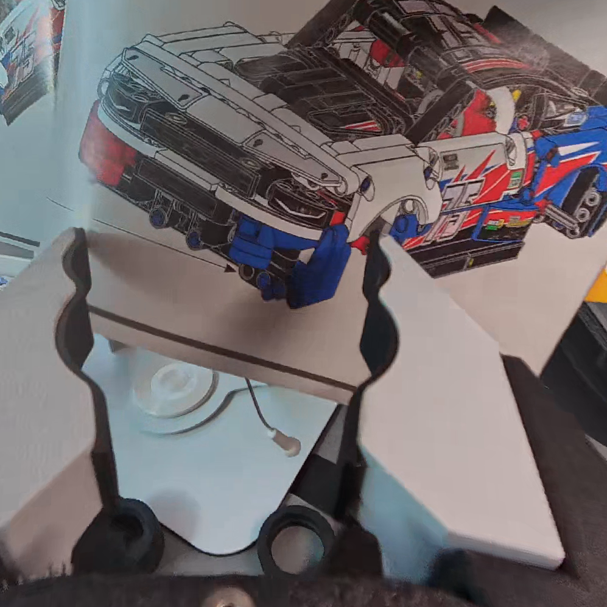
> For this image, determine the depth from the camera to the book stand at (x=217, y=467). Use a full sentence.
The photo places the book stand at (x=217, y=467) at a depth of 0.319 m.
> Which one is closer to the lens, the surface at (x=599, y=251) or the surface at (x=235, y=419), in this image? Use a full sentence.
Of the surface at (x=235, y=419) and the surface at (x=599, y=251), the one nearer the lens is the surface at (x=599, y=251).
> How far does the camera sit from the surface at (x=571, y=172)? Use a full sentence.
The camera is separated from the surface at (x=571, y=172) by 0.178 m.
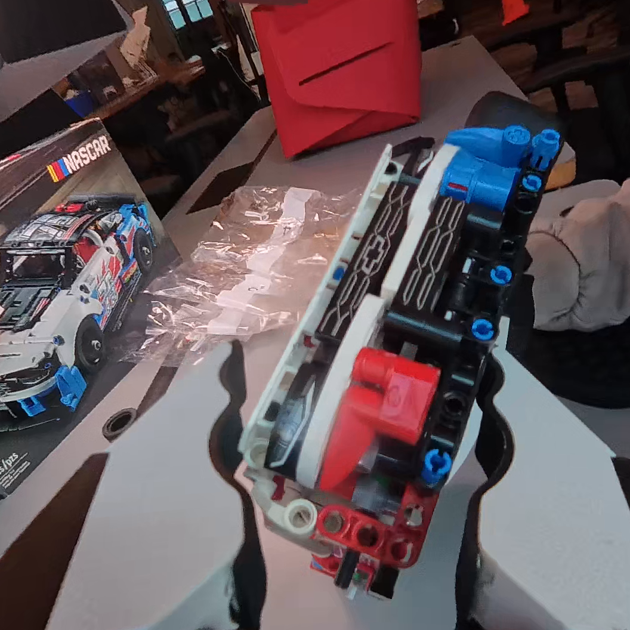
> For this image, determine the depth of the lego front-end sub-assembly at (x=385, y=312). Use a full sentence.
The photo places the lego front-end sub-assembly at (x=385, y=312) at a depth of 0.118 m.
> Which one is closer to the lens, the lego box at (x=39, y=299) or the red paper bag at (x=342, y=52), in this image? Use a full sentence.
Of the red paper bag at (x=342, y=52) and the lego box at (x=39, y=299), the one nearer the lens is the lego box.
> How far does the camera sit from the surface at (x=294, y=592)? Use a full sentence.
The camera is separated from the surface at (x=294, y=592) by 0.316 m.
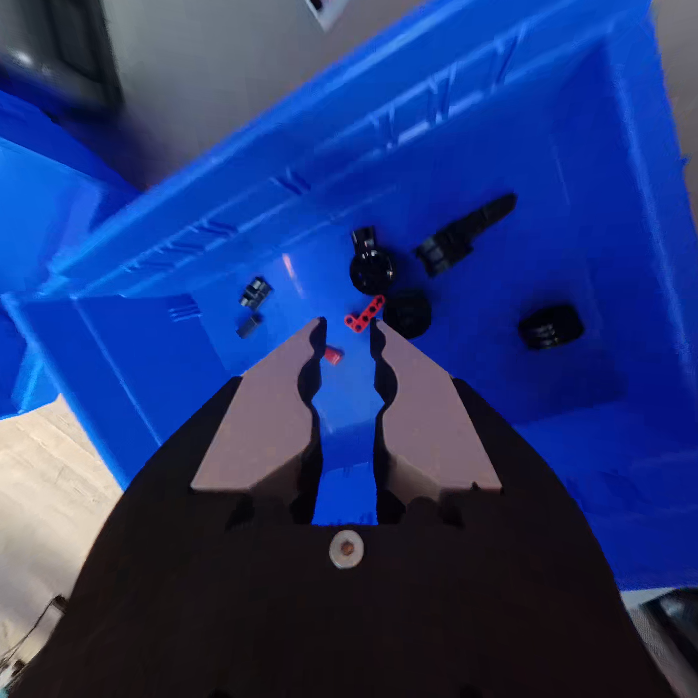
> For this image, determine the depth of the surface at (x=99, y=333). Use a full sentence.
The photo places the surface at (x=99, y=333) at a depth of 0.168 m.
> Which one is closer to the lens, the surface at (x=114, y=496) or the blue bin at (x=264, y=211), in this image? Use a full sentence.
Of the blue bin at (x=264, y=211) and the surface at (x=114, y=496), the one nearer the lens is the blue bin at (x=264, y=211).
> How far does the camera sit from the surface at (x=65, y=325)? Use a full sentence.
The camera is separated from the surface at (x=65, y=325) by 0.155 m.
